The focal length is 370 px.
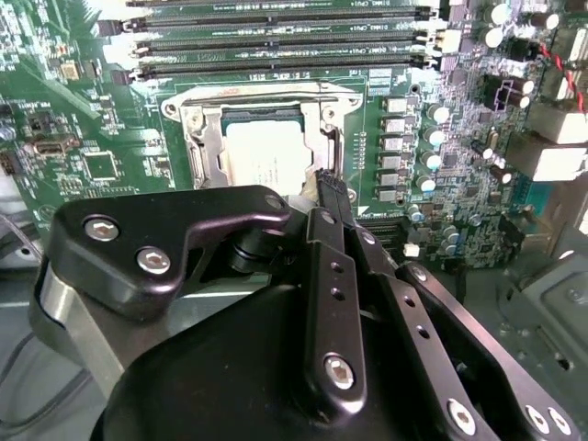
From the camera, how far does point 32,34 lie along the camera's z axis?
165mm

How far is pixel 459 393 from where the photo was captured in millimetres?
72

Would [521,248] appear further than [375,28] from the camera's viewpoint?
Yes

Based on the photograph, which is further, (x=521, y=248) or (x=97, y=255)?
(x=521, y=248)

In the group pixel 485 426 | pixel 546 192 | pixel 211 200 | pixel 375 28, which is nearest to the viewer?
pixel 485 426

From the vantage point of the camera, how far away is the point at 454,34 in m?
0.159

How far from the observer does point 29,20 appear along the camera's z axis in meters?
0.162

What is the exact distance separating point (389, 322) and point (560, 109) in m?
0.155

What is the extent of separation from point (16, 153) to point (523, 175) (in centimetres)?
28.1

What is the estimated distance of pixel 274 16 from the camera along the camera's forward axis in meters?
0.164

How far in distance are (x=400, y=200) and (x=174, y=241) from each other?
16.5 cm

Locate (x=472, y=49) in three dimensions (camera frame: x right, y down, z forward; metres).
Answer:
(0.088, -0.082, 0.177)

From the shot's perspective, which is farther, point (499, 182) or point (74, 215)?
point (499, 182)

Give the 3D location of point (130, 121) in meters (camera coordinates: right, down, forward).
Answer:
(-0.084, -0.050, 0.188)

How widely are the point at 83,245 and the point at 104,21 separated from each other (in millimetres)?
140

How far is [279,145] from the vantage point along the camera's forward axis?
0.189 meters

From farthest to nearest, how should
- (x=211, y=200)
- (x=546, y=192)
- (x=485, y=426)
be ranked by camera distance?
1. (x=546, y=192)
2. (x=211, y=200)
3. (x=485, y=426)

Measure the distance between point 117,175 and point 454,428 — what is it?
199 millimetres

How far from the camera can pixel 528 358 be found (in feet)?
0.607

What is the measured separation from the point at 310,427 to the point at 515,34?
0.198 metres

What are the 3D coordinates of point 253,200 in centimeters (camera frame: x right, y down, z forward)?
(-1.2, -0.5, 11.2)

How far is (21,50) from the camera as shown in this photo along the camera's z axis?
0.168 metres

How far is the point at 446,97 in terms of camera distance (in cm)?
18.8
